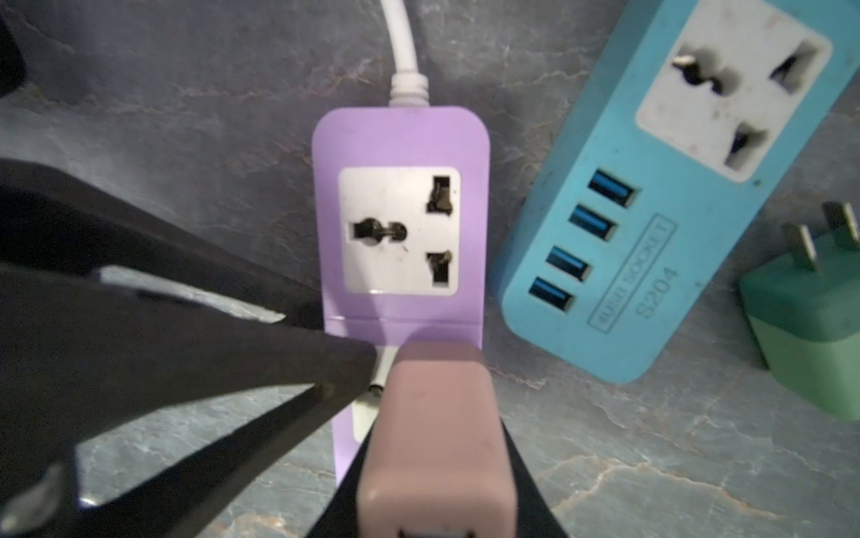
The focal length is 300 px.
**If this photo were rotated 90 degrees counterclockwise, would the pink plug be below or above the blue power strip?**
below

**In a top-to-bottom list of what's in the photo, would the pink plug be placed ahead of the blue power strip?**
no

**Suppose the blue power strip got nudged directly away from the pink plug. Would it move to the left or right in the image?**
right

